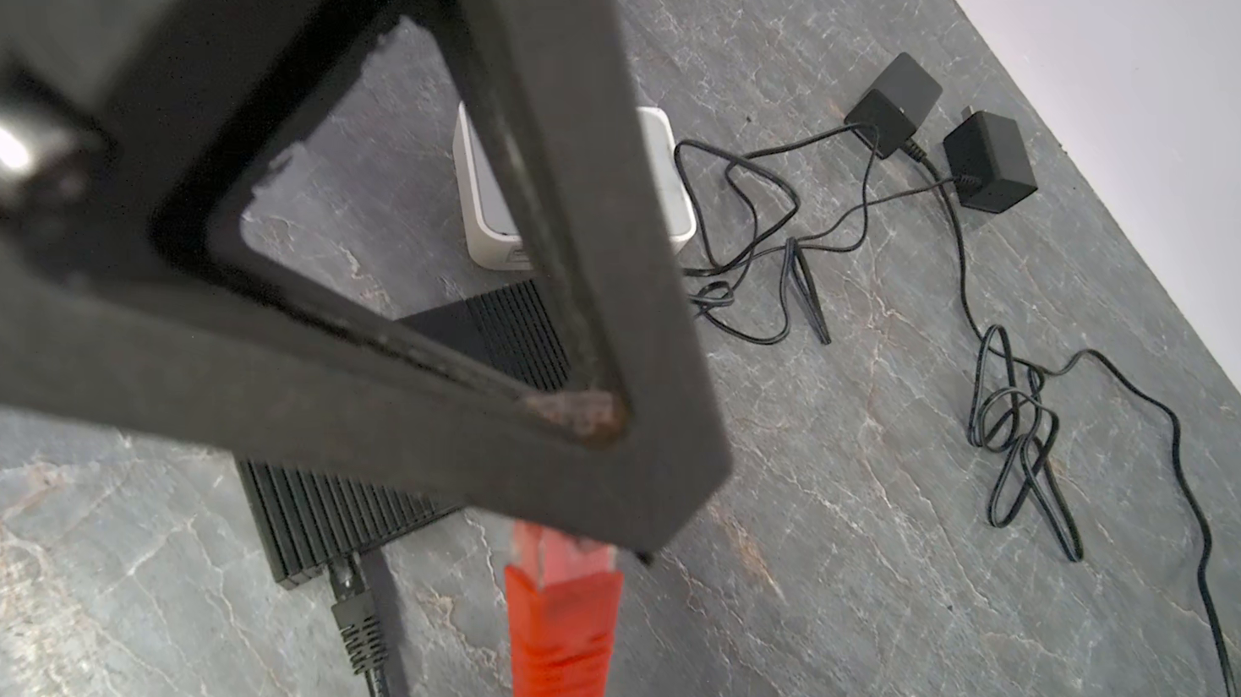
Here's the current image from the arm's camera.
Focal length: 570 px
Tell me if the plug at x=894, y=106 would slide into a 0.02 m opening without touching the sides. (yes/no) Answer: No.
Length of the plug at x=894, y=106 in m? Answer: 0.054
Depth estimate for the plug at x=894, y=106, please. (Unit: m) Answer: 0.329
